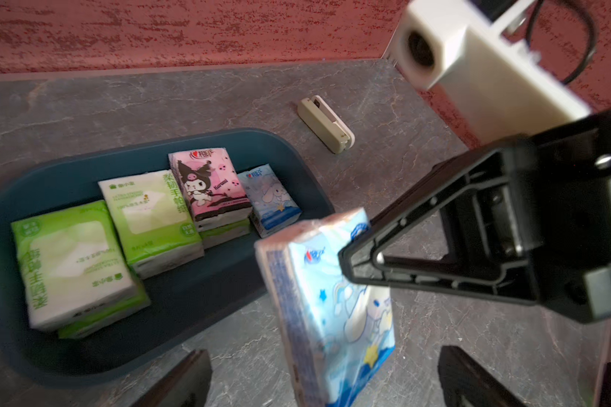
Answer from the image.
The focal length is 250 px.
Q1. What is the lateral distance, with direction, from the gripper tips to the dark teal storage box at [196, 294] (metres)? Roughly is fine.
A1. 0.12 to the left

Q2. Give me the fingertip distance to the blue packet at [336, 327]. (Unit: metres) Roughly is fine. Number only.
A2. 0.01

Q3. Approach-axis distance from fingertips to the dark teal storage box at [196, 294], please. (Unit: metres) Roughly is fine. Number only.
A3. 0.12

